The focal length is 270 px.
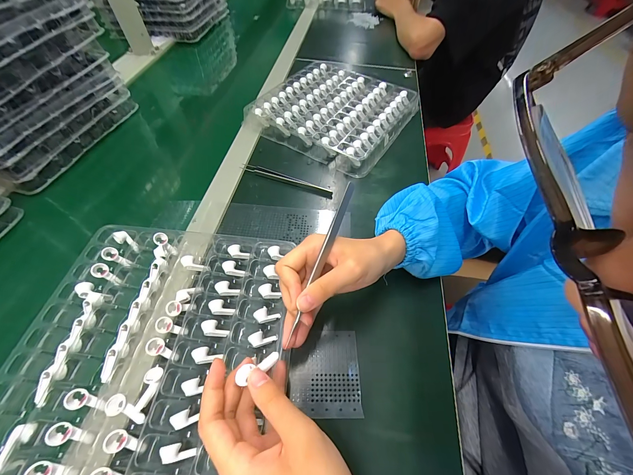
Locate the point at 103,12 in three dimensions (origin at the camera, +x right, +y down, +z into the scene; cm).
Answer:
(-56.8, -59.7, 71.1)

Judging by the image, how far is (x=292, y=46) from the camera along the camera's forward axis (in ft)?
2.693

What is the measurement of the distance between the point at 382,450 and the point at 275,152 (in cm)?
43.4

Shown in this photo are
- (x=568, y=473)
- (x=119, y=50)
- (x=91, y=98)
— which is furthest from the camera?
(x=119, y=50)

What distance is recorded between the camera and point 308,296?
22.0 cm

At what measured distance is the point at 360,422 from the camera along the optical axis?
248 mm

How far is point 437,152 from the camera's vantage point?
1.510 metres

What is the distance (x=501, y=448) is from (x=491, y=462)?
0.023 metres

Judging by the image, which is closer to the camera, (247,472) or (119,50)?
(247,472)

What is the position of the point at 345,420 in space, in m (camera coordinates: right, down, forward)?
(0.027, 0.169, 0.248)

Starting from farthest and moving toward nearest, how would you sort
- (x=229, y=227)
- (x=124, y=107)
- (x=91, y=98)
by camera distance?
(x=124, y=107) > (x=91, y=98) > (x=229, y=227)

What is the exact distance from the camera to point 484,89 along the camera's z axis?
925 millimetres

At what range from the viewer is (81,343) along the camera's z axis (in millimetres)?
272

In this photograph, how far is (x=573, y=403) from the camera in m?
0.237

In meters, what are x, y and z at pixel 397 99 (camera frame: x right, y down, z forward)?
(0.154, -0.265, 0.512)

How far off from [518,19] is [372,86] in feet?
1.897

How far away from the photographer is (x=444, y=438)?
0.237m

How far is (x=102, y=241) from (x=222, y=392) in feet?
0.883

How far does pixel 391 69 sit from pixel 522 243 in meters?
0.540

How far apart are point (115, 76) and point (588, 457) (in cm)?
80.8

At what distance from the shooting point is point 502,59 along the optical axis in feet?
2.777

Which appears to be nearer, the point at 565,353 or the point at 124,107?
the point at 565,353

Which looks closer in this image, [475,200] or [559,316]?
[559,316]
